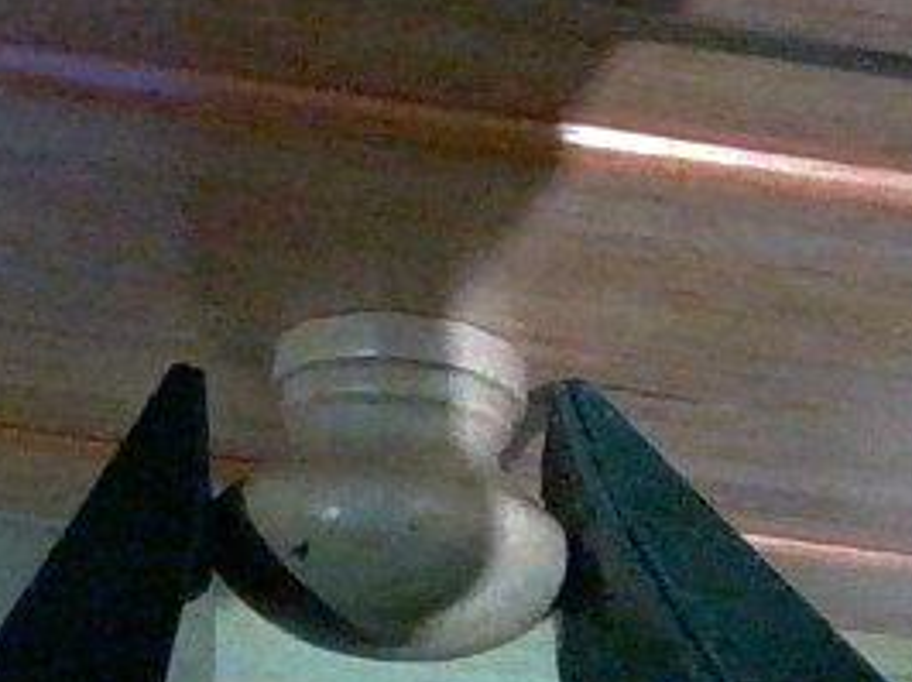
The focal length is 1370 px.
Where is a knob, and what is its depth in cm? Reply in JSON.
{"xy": [389, 505], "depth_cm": 8.5}
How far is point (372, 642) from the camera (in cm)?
8.7
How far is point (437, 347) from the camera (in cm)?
9.1
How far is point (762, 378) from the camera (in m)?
0.095
